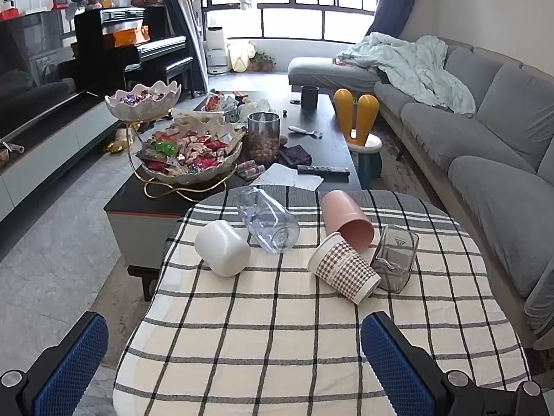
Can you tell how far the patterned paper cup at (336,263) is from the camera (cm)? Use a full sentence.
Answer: The distance between the lens and the patterned paper cup at (336,263) is 40.1 cm.
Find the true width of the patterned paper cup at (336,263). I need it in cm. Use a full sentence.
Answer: In reality, the patterned paper cup at (336,263) is 5.8 cm wide.
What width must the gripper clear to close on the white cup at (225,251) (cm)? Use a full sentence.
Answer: The width across the white cup at (225,251) works out to 8.5 cm.
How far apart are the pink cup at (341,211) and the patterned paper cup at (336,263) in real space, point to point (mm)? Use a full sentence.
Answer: The actual distance between the pink cup at (341,211) and the patterned paper cup at (336,263) is close to 105 mm.
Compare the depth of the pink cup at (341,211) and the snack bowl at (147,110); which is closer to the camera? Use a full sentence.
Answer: In this photo, of the pink cup at (341,211) and the snack bowl at (147,110), the one closer to the camera is the pink cup.
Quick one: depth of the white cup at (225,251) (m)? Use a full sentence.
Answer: The white cup at (225,251) has a depth from the camera of 0.431 m.
